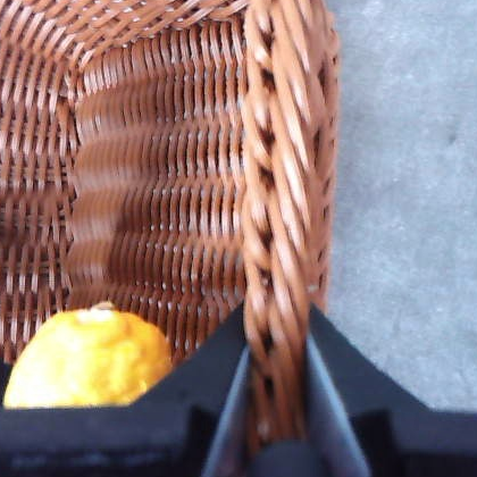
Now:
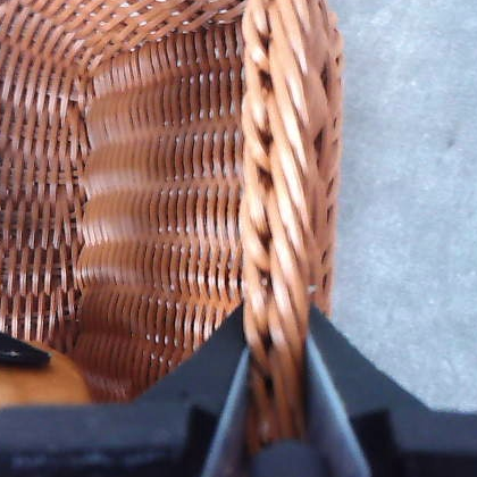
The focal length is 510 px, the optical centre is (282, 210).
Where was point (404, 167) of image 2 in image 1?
[404, 166]
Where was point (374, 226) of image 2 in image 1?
[375, 231]
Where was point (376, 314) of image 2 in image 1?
[382, 323]
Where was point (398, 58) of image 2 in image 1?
[392, 50]
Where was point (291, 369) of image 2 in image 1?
on the gripper
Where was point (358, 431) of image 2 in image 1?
on the gripper
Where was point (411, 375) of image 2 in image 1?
[422, 388]
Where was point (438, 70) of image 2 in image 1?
[436, 61]
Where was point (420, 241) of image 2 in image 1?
[425, 245]
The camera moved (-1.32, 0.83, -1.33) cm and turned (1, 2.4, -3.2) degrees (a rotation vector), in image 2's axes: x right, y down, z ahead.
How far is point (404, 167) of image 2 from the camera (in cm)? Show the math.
In image 1: (404, 166)
Lens distortion: small
Corrected for the turn = (404, 166) rotated by (-1, -2.4, 3.2) degrees = (383, 182)
Parallax in x = 383 - 404 = -21 px
Pixels from centre = 383 - 282 = 101 px
Depth = (focal length · move right - pixels from centre · move ahead) / parallax = (510 · (-1.32) - 101 · (-1.33)) / (-21) = (-673.2 - (-134.33)) / (-21) = -538.87 / (-21) = 25.7 cm
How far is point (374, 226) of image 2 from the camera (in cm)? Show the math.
In image 1: (375, 231)
Lens distortion: small
Corrected for the turn = (375, 231) rotated by (-1, -2.4, 3.2) degrees = (352, 244)
Parallax in x = 352 - 374 = -22 px
Pixels from centre = 352 - 282 = 70 px
Depth = (focal length · move right - pixels from centre · move ahead) / parallax = (510 · (-1.32) - 70 · (-1.33)) / (-22) = (-673.2 - (-93.1)) / (-22) = -580.1 / (-22) = 26.4 cm
